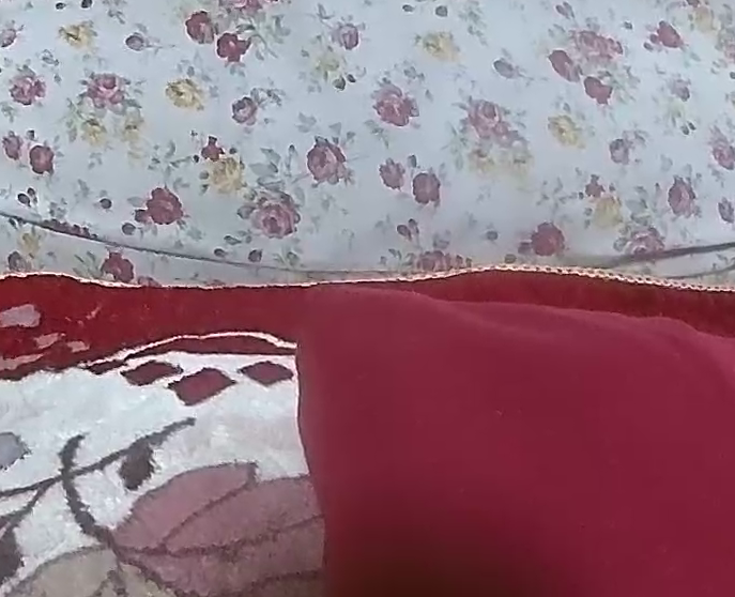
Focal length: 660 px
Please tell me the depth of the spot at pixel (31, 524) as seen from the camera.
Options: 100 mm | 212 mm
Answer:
212 mm
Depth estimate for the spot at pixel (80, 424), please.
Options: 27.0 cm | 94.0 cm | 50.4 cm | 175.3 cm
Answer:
27.0 cm
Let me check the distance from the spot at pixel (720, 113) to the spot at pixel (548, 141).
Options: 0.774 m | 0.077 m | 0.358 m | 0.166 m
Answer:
0.166 m
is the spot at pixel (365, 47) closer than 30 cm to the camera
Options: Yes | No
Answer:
No
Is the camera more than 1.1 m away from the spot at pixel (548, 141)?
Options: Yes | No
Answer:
No
